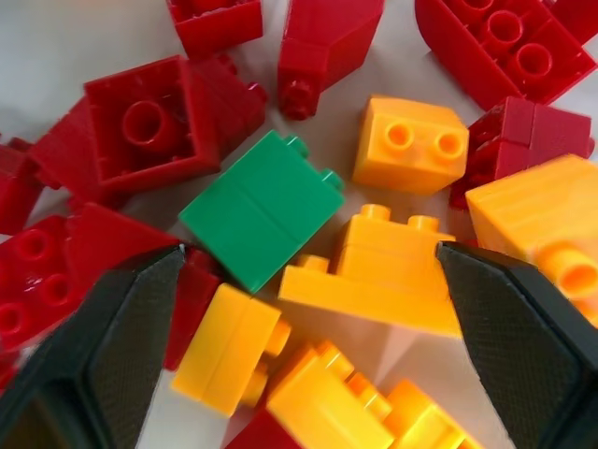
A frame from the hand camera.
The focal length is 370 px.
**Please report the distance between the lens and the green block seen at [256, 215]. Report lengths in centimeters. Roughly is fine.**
11 cm

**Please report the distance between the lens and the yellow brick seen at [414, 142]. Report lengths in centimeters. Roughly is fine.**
11 cm

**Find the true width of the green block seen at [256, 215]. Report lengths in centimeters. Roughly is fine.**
4 cm

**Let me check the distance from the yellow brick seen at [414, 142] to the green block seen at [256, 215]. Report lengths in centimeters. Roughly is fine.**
5 cm

